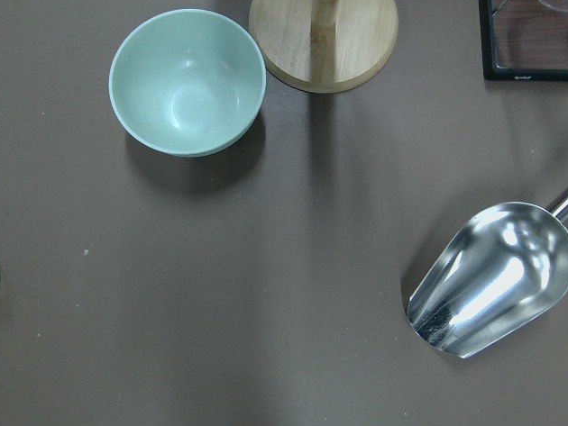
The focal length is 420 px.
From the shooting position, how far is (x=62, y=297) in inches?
15.03

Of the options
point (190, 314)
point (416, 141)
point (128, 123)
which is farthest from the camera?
point (416, 141)

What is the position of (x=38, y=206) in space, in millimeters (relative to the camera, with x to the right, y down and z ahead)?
(-233, -6, 395)

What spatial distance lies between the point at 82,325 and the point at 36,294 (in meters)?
0.053

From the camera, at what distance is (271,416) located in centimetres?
36.5

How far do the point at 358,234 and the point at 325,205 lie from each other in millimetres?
41

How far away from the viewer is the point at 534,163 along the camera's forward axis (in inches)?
15.86

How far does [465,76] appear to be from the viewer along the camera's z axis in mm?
417

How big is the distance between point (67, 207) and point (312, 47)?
28.3 centimetres

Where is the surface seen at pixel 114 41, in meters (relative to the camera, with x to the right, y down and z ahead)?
(-0.173, -0.174, 0.423)

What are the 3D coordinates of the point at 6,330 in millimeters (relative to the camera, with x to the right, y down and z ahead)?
(-251, 106, 377)

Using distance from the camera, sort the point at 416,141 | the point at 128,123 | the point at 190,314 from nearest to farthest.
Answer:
the point at 128,123 → the point at 190,314 → the point at 416,141

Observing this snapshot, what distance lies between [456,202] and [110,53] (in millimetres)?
373

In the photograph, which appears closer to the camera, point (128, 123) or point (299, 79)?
point (128, 123)

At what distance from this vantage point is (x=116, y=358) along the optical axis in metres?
0.373

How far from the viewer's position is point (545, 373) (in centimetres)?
37.1

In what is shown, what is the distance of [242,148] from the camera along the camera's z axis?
0.405m

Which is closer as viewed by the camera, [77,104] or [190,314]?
[190,314]

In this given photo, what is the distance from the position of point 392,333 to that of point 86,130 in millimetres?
350

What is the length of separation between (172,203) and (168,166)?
0.121ft

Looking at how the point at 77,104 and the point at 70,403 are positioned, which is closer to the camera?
the point at 70,403

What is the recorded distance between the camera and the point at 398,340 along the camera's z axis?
1.233ft

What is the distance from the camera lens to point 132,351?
0.374 m
